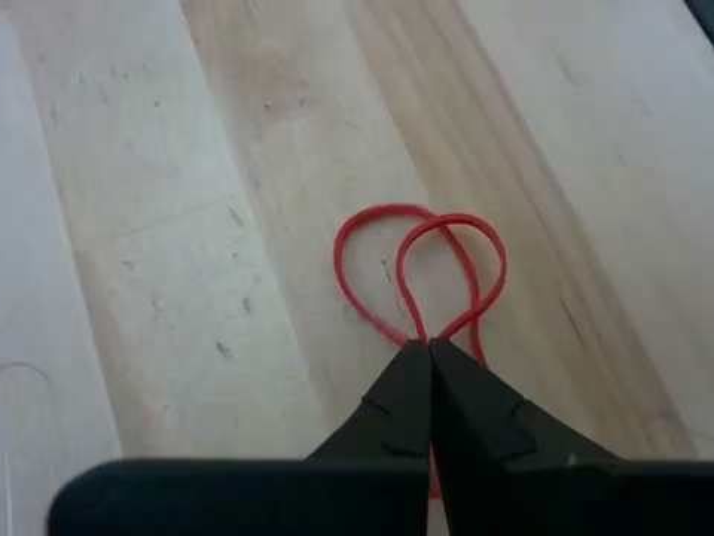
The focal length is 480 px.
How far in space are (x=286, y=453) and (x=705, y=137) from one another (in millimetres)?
133

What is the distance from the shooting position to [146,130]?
0.13 metres

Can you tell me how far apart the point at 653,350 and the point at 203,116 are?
128mm

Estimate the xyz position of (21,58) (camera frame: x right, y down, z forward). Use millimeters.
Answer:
(-92, -58, 138)

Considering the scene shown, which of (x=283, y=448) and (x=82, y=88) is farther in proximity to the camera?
(x=82, y=88)

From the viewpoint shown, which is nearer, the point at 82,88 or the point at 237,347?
the point at 237,347

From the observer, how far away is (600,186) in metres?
0.12

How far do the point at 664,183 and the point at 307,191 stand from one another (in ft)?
0.30

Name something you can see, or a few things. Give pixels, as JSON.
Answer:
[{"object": "thin red rubber band", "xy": [420, 273]}]

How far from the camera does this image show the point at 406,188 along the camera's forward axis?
0.12 meters

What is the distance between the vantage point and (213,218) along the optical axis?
12.2 cm

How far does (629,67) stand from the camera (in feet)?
0.42

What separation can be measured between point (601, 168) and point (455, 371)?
7.3 cm

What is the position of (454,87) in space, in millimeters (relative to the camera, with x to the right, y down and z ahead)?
(26, -49, 129)

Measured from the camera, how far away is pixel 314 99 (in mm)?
130

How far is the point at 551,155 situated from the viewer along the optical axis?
0.12 m

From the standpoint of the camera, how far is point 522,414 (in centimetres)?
6.8
